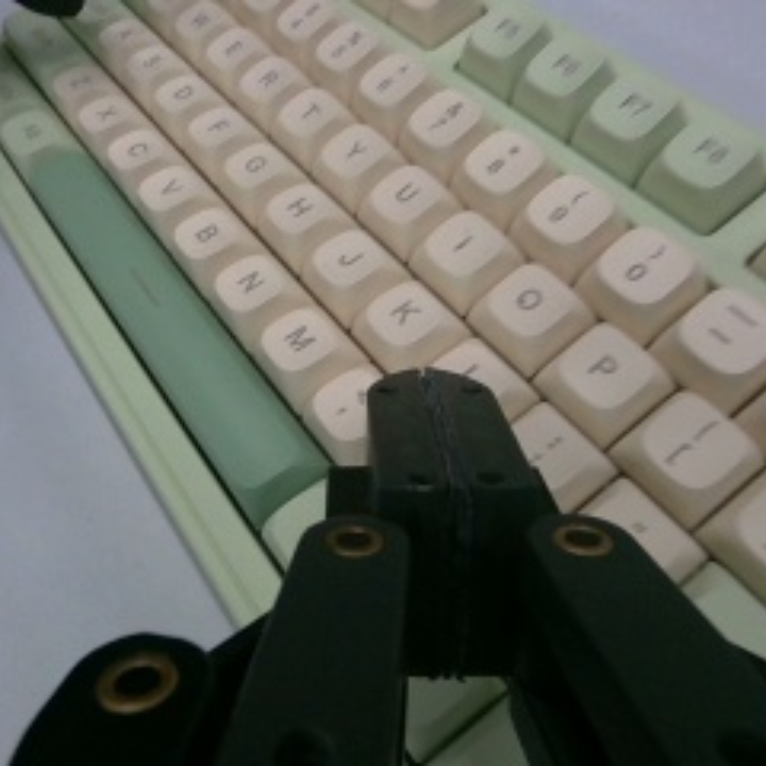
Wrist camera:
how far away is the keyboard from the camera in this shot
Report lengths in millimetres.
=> Depth: 154mm.
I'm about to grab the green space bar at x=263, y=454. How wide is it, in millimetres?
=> 17mm or so.
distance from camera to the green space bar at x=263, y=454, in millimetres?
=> It's roughly 126mm from the lens.
